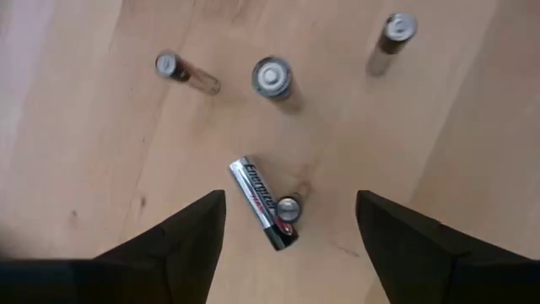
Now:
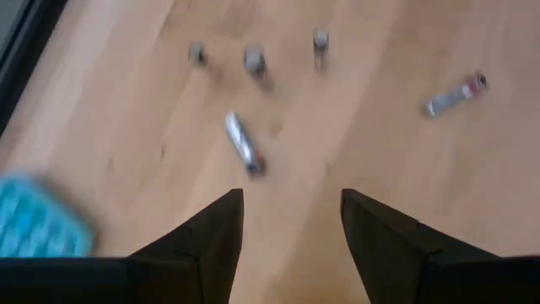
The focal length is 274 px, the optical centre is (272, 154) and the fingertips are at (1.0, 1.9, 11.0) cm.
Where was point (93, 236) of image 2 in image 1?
out of view
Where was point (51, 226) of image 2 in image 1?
out of view
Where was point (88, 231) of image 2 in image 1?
out of view
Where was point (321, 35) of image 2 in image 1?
[404, 24]
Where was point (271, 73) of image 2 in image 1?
[300, 90]
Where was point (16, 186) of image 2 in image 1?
out of view
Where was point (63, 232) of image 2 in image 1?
out of view
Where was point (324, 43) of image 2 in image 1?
[405, 37]
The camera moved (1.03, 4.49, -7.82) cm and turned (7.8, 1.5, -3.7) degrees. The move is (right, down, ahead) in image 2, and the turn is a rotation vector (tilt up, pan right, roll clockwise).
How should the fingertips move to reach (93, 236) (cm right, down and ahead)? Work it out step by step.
Match in image 1: out of view, so can't triangulate
Depth ~ 23.3 cm
Right of the camera ~ -15.4 cm
Down from the camera ~ 7.1 cm
From the fingertips = (right, down, depth) - fingertips = (-15.4, 7.1, 23.3) - (1.0, 1.9, 11.0) = (-16.4, 5.2, 12.3) cm
Between the fingers? no
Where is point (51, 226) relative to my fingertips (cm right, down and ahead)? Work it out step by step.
Match in image 1: out of view, so can't triangulate
Depth ~ 22.4 cm
Right of the camera ~ -18.4 cm
Down from the camera ~ 5.9 cm
From the fingertips = (right, down, depth) - fingertips = (-18.4, 5.9, 22.4) - (1.0, 1.9, 11.0) = (-19.4, 4.0, 11.4) cm
Between the fingers? no
